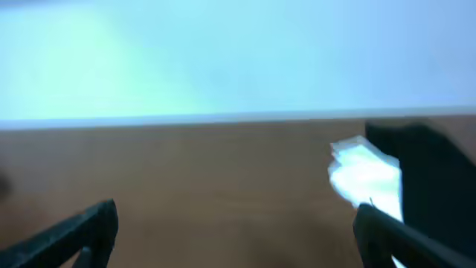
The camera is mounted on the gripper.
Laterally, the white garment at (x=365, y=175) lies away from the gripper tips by 232 mm right.
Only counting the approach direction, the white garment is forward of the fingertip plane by 292 mm.
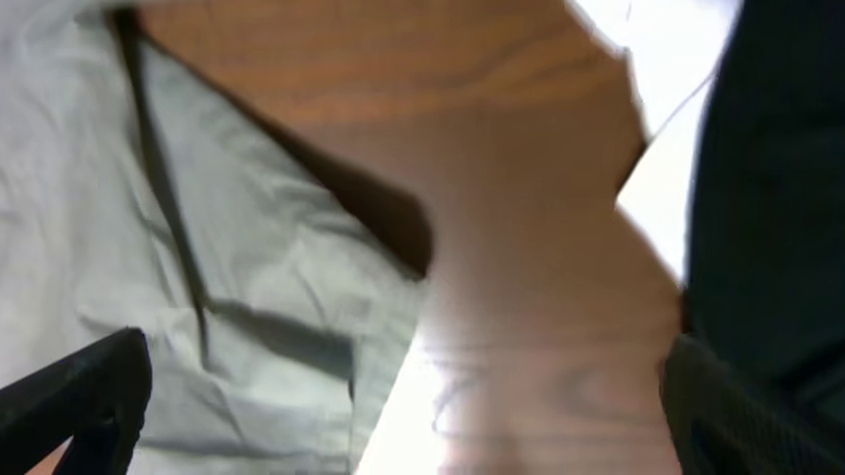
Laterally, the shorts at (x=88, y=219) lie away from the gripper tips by 220 mm left.
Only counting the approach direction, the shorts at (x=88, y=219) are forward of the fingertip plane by 240 mm.
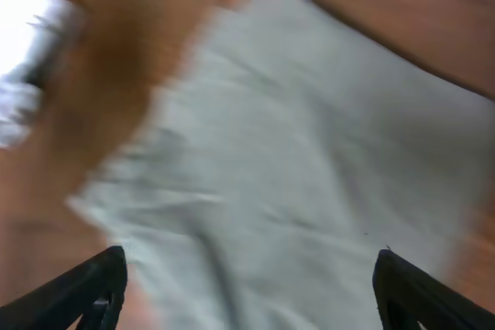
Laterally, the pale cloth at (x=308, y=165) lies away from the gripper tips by 52 mm right.
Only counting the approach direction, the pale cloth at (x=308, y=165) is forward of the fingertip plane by 175 mm.
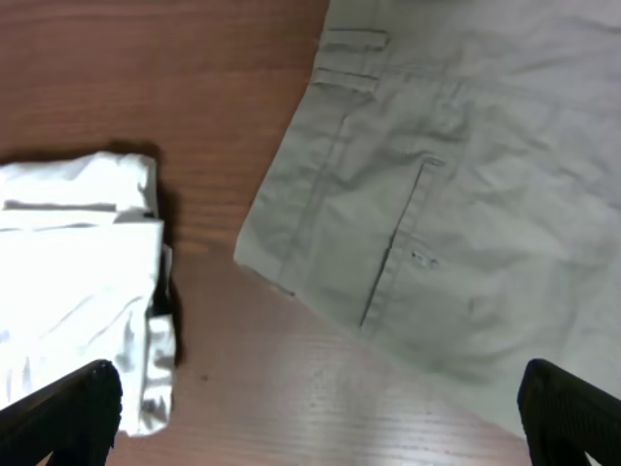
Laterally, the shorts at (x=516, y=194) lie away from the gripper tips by 154 mm right.
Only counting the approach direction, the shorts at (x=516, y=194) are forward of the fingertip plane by 226 mm.
